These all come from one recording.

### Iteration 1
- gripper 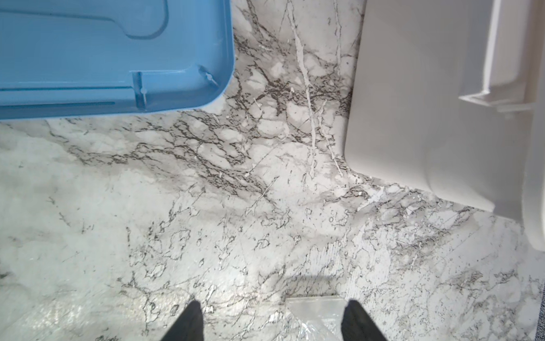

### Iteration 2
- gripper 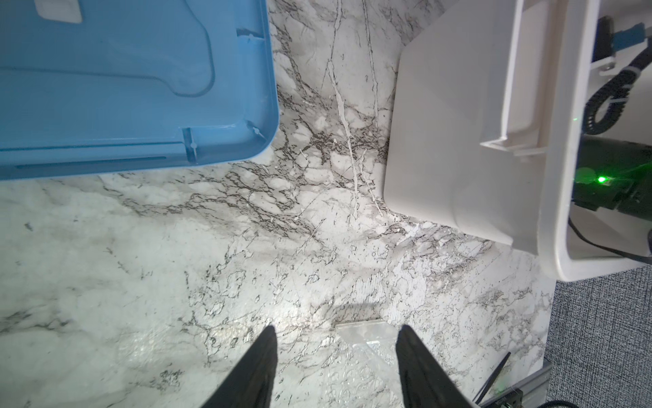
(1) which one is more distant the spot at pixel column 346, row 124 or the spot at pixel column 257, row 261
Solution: The spot at pixel column 346, row 124.
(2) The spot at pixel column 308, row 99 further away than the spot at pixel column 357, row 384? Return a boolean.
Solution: False
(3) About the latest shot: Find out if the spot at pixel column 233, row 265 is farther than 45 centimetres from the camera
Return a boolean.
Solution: False
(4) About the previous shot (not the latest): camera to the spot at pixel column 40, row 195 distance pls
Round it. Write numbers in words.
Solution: Seventeen centimetres.
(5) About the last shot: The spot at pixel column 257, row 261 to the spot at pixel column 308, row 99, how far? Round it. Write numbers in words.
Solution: Fifteen centimetres.
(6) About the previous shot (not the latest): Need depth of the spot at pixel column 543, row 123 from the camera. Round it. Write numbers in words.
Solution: Thirteen centimetres.
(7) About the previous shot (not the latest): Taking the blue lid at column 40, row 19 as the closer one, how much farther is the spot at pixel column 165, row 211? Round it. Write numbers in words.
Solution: Five centimetres.
